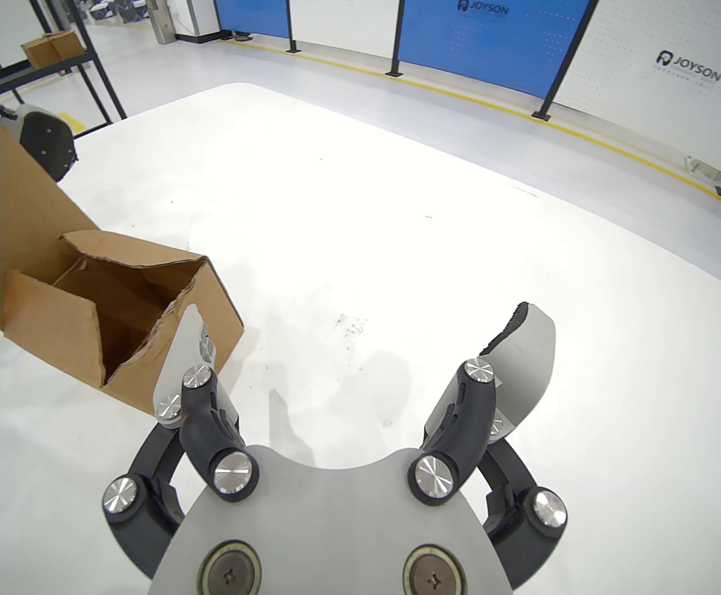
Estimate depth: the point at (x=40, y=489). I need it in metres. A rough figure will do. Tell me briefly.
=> 0.16 m.
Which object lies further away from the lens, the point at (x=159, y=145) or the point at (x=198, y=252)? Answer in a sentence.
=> The point at (x=159, y=145) is further away.
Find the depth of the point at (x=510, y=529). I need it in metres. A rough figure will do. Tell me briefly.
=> About 0.06 m from the camera.
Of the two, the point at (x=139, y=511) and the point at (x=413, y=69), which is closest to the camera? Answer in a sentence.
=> The point at (x=139, y=511) is nearer the lens.
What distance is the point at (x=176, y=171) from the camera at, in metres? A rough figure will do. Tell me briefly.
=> Somewhere near 0.37 m.
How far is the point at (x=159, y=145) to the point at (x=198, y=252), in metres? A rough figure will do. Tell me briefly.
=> Roughly 0.27 m in a straight line.
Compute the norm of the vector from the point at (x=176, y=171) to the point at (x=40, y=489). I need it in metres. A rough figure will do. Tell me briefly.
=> Looks like 0.36 m.
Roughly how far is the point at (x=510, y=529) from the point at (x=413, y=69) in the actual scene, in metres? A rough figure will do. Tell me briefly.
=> roughly 3.29 m
